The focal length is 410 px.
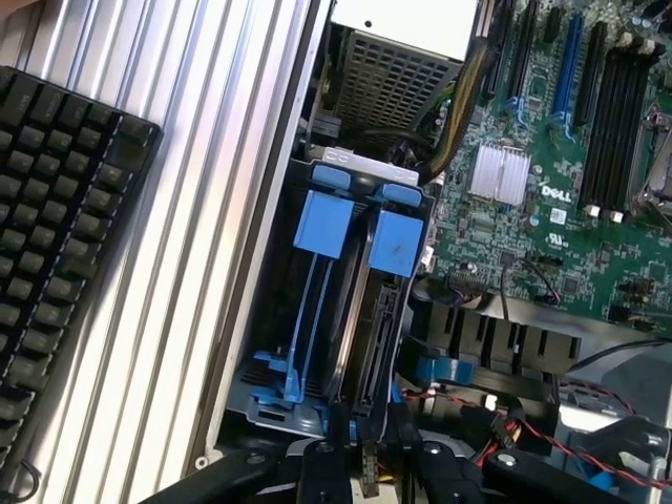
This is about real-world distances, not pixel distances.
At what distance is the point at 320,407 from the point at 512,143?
0.260m

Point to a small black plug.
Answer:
[368, 476]

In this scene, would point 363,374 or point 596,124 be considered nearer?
point 363,374

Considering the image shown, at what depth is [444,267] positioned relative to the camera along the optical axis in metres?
0.323

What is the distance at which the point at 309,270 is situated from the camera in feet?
0.678

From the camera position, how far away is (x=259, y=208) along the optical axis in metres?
0.167

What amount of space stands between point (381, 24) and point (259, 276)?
0.394ft

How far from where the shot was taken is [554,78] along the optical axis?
0.342 metres

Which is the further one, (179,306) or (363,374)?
(179,306)

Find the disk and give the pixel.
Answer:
[383,308]

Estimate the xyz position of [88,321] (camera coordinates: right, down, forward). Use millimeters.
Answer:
(-192, 51, 319)

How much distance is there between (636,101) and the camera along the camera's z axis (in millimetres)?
343

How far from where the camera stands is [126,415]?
12.63 inches

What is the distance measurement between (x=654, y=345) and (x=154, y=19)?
1.541 feet

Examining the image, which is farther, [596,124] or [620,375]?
[596,124]

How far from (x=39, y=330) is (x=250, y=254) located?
0.214 m

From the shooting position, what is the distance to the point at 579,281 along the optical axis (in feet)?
1.092

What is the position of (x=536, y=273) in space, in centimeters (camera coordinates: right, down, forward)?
(16.0, 1.3, 32.9)

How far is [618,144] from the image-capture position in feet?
1.115
